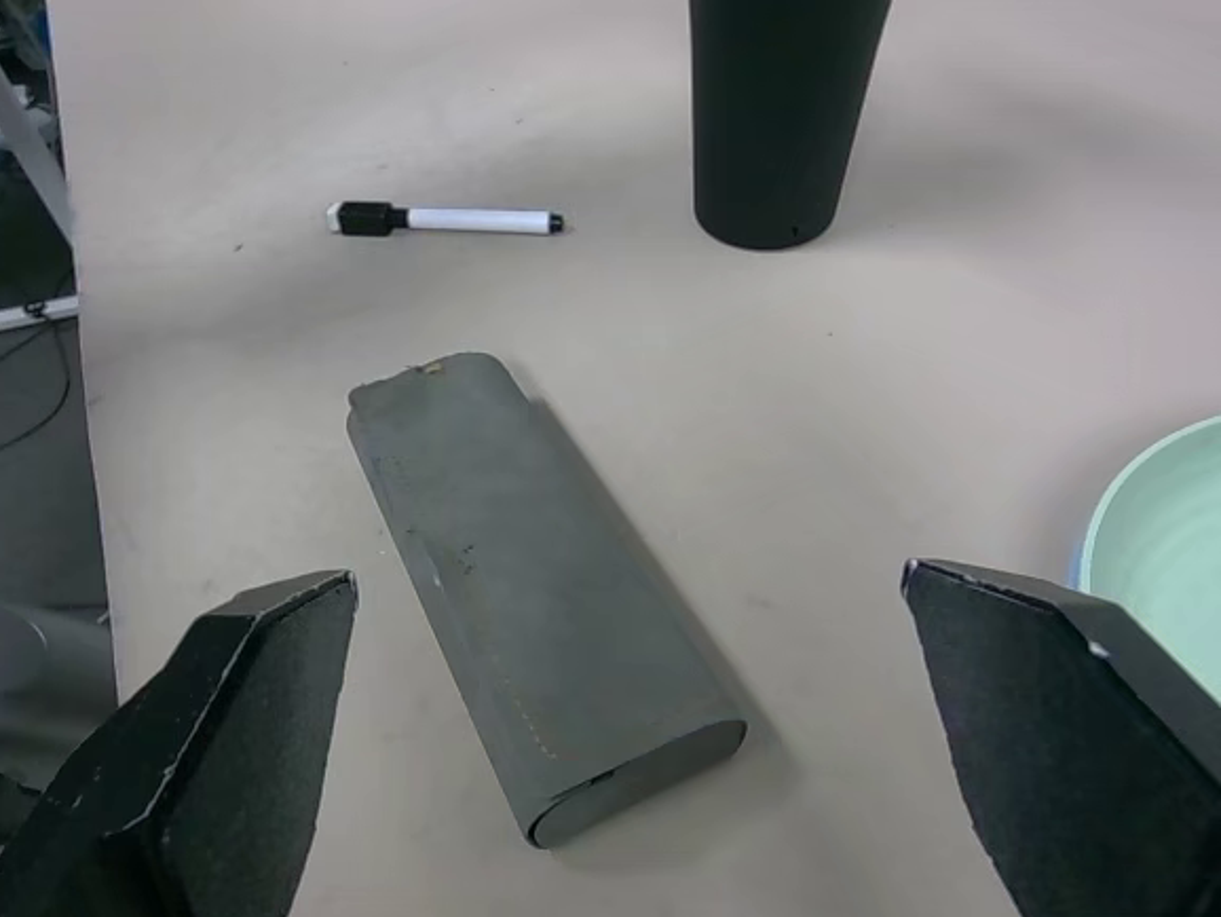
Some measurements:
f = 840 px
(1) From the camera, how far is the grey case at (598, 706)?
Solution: 19.3 centimeters.
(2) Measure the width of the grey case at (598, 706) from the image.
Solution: 5.6 centimeters.
